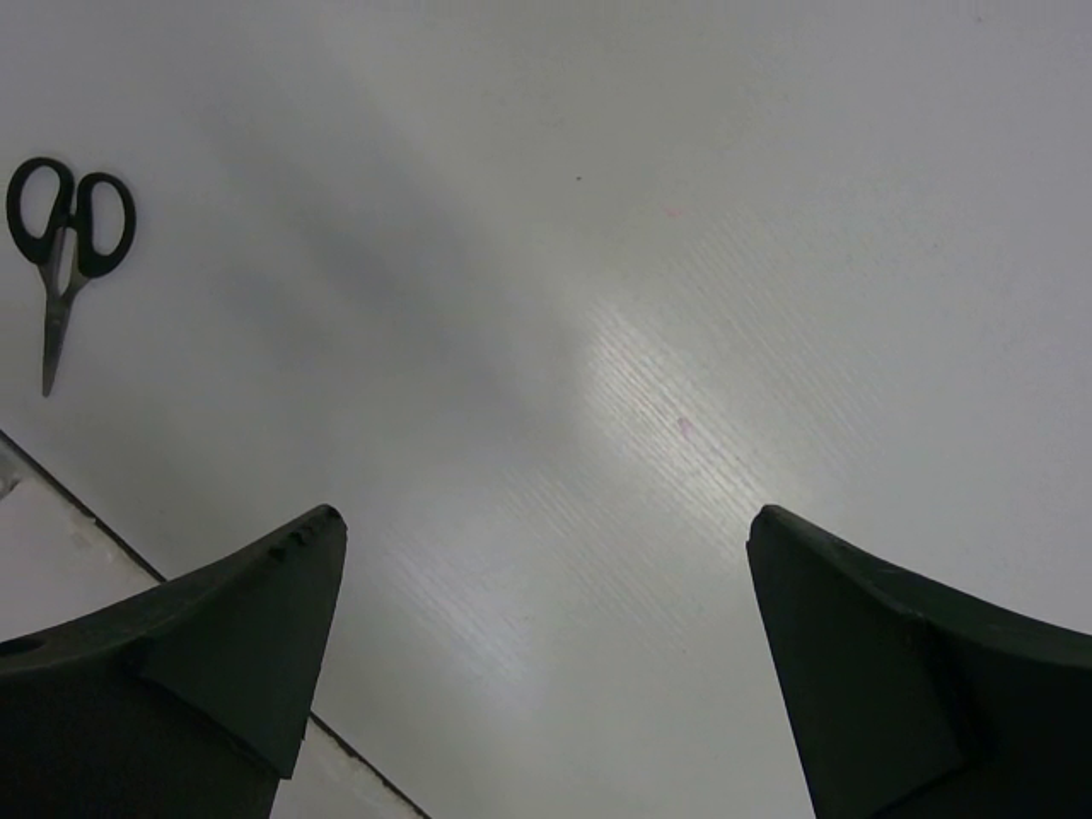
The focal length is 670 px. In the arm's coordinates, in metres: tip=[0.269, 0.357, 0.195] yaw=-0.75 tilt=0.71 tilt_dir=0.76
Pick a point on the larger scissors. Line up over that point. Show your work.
Larger scissors: at (43, 251)
Going straight down, the gripper lands at: (530, 408)
Error right in the picture ≈ -0.238 m
Error up in the picture ≈ 0.083 m
Picture right, in the arm's axes = (cos(yaw), sin(yaw)) = (cos(-0.75), sin(-0.75)) = (0.732, -0.682)
Picture up, in the arm's axes = (-sin(yaw), cos(yaw)) = (0.682, 0.732)
Move = error right * picture right + error up * picture up = -0.238 * (0.732, -0.682) + 0.083 * (0.682, 0.732) = (-0.118, 0.223) m
Target = tip + move = (0.269, 0.357) + (-0.118, 0.223) = (0.151, 0.580) m
Length of the move = sqrt((-0.118)^2 + 0.223^2) = 0.252 m
Lined up to begin with (within 0.02 m)? 0.252 >= 0.02, so no
